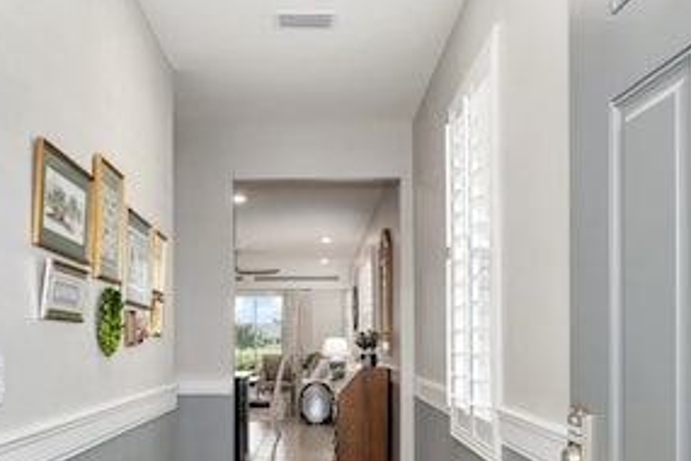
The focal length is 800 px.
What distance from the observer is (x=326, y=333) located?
15.5 metres

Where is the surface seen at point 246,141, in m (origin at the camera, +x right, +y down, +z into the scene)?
(-0.65, -0.55, 5.31)

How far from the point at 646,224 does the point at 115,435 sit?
2246mm

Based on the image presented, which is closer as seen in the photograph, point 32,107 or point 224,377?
point 32,107

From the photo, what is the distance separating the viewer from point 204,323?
5167 millimetres

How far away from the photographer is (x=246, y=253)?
38.8 ft

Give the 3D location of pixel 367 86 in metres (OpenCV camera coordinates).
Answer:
(0.11, -0.77, 4.57)

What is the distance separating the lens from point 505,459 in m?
2.53

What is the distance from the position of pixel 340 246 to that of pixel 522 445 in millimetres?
8654

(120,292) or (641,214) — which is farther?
(120,292)

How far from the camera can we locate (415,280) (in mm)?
4987

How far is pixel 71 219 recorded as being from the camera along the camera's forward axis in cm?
235

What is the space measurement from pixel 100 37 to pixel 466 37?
1.46 meters

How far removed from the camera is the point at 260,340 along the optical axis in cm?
1568

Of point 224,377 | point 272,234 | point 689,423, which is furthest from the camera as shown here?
point 272,234

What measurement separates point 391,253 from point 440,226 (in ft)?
7.44

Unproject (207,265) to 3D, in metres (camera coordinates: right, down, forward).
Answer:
(-0.90, 0.24, 5.21)

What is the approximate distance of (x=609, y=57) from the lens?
1.19 meters

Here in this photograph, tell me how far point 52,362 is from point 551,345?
135 centimetres

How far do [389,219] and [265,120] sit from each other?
5.34 feet

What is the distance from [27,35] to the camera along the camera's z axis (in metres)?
2.10

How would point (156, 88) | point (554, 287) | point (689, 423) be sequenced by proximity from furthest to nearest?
point (156, 88)
point (554, 287)
point (689, 423)

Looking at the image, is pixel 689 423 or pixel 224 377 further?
pixel 224 377
